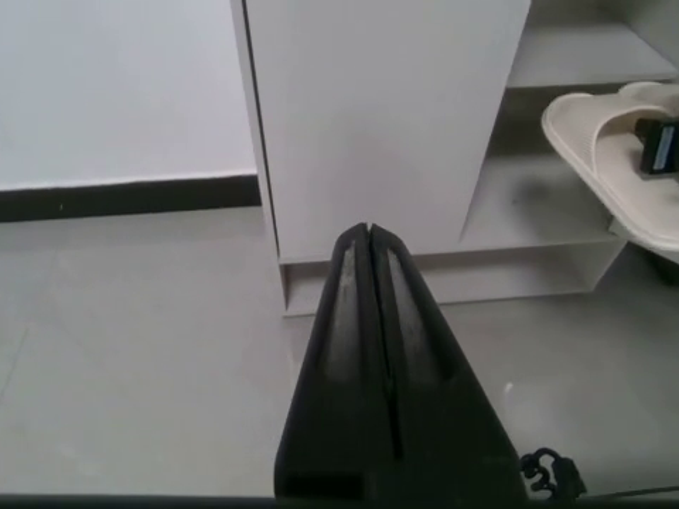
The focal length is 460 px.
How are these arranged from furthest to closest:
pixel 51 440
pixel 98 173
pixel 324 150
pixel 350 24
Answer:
pixel 98 173
pixel 51 440
pixel 324 150
pixel 350 24

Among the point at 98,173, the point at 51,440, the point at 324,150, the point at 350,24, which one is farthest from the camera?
the point at 98,173

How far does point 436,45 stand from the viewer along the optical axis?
1.191 ft

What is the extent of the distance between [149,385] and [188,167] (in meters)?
0.318

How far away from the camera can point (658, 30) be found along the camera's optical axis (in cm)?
48.5

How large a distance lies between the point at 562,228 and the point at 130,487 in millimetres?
575

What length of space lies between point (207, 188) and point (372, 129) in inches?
14.86

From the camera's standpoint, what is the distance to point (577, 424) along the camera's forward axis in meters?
0.545

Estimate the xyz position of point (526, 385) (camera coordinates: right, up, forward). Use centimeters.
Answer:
(23.3, -16.3, 57.6)

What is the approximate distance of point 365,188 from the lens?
1.511ft

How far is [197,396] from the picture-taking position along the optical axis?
55.5 cm

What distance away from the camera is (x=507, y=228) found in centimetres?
56.2

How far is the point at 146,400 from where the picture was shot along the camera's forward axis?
549mm

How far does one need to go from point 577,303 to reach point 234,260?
497mm

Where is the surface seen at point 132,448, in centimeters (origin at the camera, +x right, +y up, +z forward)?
(-23.7, -22.2, 51.5)

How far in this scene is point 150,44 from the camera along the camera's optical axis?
1.829 feet

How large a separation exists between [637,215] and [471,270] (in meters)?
0.332

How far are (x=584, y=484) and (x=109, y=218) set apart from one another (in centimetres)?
73.6

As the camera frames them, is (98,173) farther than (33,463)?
Yes

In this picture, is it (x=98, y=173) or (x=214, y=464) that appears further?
(x=98, y=173)

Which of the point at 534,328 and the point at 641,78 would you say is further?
the point at 534,328

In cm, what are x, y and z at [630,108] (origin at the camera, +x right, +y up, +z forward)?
(22.0, 11.1, 35.3)

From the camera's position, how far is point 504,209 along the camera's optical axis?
578 millimetres
